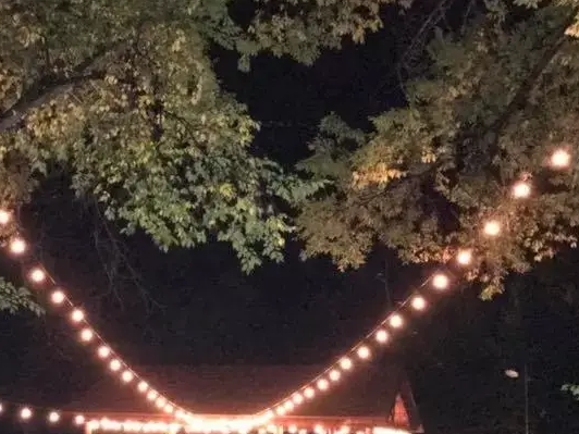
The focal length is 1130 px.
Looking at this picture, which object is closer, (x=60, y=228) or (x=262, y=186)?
(x=262, y=186)

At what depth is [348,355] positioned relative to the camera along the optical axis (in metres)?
15.1

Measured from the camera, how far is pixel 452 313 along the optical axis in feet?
101

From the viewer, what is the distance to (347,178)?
1161cm

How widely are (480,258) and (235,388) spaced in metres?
11.0

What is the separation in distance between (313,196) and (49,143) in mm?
3790

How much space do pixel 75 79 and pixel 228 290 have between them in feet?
89.2

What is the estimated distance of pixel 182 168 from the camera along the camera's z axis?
403 inches

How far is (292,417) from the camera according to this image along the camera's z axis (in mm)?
19804

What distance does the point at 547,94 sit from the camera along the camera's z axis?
34.6 feet

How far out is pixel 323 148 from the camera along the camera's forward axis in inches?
460

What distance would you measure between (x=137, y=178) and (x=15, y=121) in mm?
1936

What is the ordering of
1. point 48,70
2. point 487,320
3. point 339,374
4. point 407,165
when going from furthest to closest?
point 487,320 → point 339,374 → point 407,165 → point 48,70

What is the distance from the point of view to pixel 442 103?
425 inches

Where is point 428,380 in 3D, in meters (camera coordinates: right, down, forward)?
(3.67, 4.33, 30.19)

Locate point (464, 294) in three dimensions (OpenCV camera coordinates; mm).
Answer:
(4576, 2037, 30077)

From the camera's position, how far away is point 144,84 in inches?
353

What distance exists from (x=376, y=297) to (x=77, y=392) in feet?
33.7

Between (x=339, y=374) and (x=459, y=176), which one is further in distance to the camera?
(x=339, y=374)

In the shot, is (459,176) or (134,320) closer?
(459,176)

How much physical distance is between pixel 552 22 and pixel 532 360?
59.6 ft

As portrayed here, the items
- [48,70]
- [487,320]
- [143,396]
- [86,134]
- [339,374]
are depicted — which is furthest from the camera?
[487,320]

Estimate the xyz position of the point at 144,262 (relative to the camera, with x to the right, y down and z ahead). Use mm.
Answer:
(-4037, 1267, 31286)
